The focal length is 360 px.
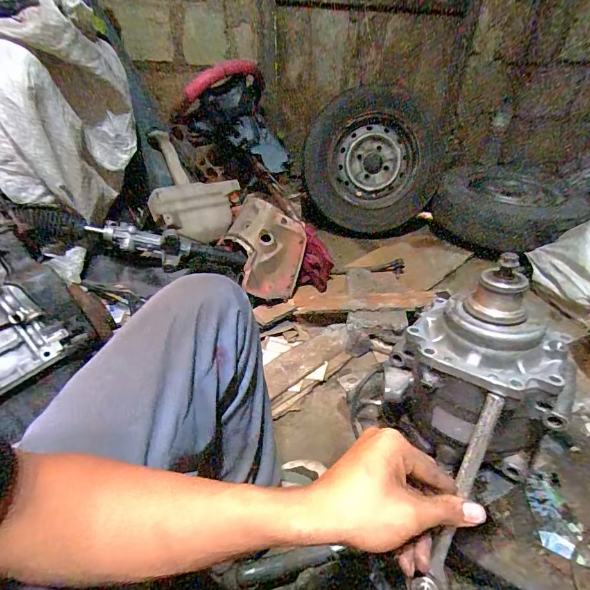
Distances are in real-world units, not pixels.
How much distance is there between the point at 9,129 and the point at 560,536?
1358 mm

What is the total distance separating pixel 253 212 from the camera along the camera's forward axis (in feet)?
3.71

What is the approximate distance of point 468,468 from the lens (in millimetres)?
280

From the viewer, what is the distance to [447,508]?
272 mm

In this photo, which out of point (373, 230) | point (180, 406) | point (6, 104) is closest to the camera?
point (180, 406)

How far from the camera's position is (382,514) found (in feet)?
0.85

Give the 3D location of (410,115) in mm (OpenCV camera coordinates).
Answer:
(425, -662, 1333)

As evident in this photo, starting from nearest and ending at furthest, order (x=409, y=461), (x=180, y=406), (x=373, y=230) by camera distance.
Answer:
(x=409, y=461), (x=180, y=406), (x=373, y=230)

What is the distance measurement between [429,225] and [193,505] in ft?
4.66

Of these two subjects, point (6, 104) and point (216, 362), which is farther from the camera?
point (6, 104)

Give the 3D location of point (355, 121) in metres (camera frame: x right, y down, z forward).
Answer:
(0.226, -0.653, 1.359)

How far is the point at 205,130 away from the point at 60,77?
43.0 cm

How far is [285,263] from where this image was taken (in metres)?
1.15

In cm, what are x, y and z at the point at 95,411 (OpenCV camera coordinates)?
(-21.8, 12.7, 39.8)

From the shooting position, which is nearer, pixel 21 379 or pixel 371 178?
pixel 21 379

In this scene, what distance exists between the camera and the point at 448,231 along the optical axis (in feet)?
4.78

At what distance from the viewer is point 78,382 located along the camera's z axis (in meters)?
0.40

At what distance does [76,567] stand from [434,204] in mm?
1502

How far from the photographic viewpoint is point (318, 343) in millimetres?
994

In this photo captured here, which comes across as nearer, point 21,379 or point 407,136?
point 21,379

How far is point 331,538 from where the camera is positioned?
0.853ft

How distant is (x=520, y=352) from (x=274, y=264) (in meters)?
0.91

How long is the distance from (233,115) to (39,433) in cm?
103.5
